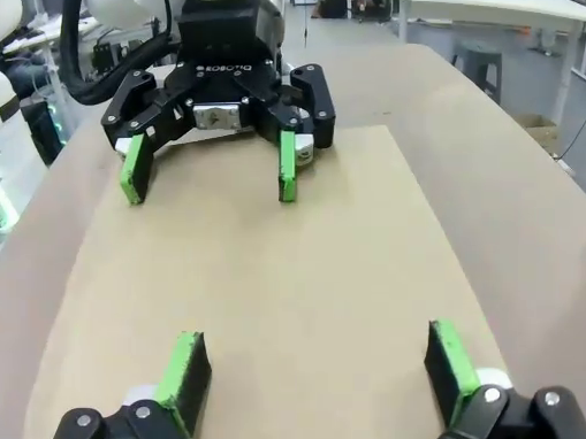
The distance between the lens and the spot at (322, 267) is 178 millimetres.
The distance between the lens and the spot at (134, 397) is 105 millimetres.
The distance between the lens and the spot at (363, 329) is 150 millimetres.
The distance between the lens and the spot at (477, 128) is 461 millimetres.
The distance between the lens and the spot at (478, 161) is 406 millimetres.
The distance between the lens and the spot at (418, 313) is 153 millimetres.
